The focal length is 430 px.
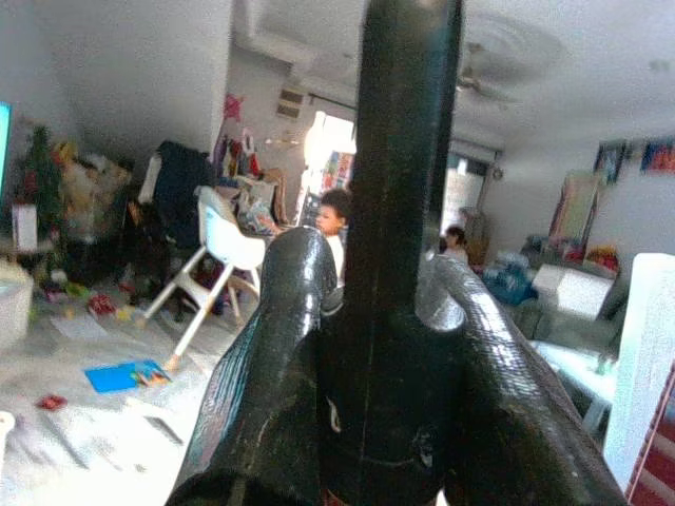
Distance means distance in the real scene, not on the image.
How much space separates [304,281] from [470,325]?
0.095 ft

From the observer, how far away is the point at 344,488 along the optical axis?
0.215ft

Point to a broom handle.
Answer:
(406, 158)

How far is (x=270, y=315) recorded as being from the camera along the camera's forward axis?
6.8 centimetres

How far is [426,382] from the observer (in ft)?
0.197

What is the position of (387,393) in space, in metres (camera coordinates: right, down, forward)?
(0.006, 0.020, 0.061)

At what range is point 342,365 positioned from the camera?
62 millimetres

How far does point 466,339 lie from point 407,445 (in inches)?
0.69

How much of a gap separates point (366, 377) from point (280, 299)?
0.020 meters

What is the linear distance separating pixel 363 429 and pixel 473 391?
17mm

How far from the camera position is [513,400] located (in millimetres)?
56

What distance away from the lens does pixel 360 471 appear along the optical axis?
0.065 m

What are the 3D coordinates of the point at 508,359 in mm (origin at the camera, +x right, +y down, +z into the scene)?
(24, 15, 61)

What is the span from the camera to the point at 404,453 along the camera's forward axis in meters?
0.063

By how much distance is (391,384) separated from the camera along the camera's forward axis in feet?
0.198
